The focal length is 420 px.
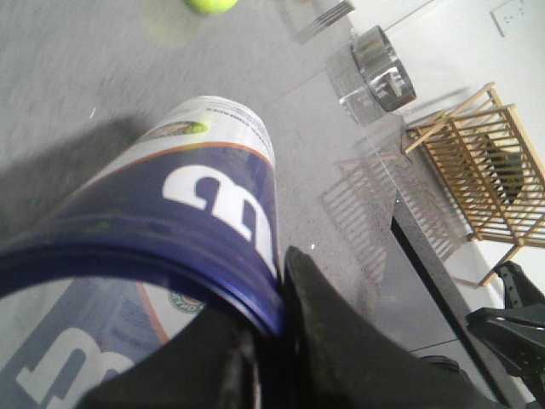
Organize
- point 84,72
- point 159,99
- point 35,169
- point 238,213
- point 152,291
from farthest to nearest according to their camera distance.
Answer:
1. point 159,99
2. point 84,72
3. point 35,169
4. point 152,291
5. point 238,213

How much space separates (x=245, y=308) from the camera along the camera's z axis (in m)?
0.080

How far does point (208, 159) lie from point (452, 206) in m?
1.325

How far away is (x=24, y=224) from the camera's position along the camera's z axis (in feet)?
0.666

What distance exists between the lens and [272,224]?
12.4 centimetres

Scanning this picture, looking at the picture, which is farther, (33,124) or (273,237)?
(33,124)

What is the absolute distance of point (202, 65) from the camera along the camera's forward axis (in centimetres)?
40.3

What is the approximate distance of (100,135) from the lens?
10.36 inches

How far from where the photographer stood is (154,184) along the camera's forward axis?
10.1 centimetres

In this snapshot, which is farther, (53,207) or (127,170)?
(53,207)

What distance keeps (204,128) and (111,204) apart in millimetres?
64

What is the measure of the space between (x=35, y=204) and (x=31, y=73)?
7.8 centimetres

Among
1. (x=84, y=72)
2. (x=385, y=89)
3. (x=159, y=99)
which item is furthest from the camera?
(x=385, y=89)

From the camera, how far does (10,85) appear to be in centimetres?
22.4

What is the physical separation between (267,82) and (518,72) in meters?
0.981

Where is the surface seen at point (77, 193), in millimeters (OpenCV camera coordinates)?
(-46, 2, 100)

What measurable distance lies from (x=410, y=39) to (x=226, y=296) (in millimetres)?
1306

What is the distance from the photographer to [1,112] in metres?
0.214

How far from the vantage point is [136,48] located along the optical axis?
0.324 metres

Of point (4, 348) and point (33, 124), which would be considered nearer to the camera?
point (4, 348)

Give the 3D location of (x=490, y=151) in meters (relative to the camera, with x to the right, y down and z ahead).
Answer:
(0.570, -0.095, 1.108)

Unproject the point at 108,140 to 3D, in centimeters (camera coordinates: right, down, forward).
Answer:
(-10.4, -3.0, 26.8)

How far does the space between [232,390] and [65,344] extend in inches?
6.79
